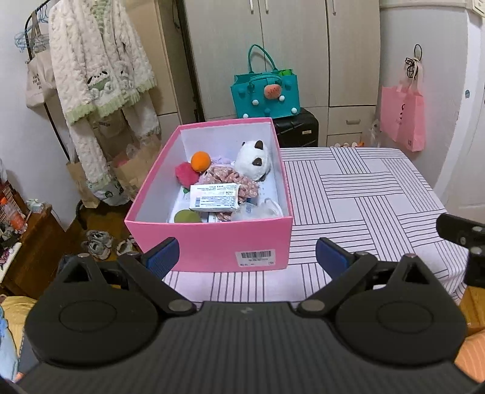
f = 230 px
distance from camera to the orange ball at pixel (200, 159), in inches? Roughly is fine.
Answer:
Approx. 17 in
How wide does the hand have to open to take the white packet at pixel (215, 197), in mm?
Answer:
Approx. 45 mm
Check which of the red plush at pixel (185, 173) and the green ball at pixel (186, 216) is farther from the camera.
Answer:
The red plush
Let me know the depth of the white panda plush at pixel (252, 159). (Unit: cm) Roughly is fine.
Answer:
Approx. 43 cm
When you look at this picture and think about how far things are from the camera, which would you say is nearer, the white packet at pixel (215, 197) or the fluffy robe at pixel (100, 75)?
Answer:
The white packet
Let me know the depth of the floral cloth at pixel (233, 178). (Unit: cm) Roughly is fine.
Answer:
Approx. 39 cm
